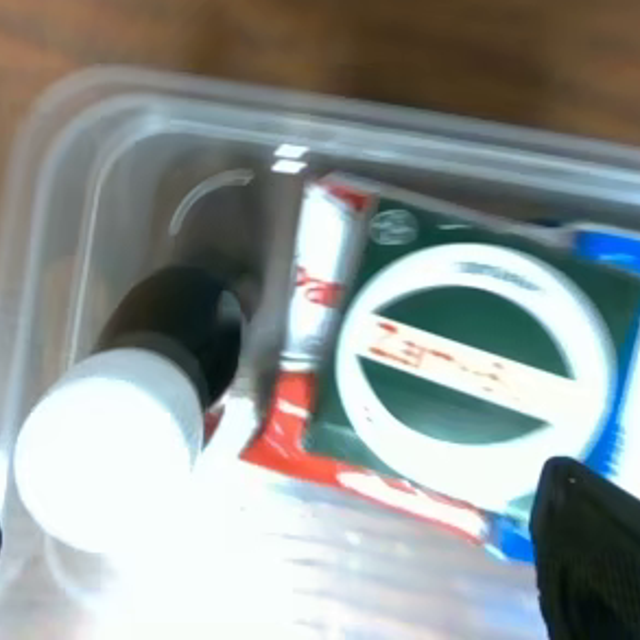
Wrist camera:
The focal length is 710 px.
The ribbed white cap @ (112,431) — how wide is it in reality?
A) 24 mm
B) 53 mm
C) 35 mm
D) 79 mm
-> C) 35 mm
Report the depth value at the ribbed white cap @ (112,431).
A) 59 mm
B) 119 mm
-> B) 119 mm
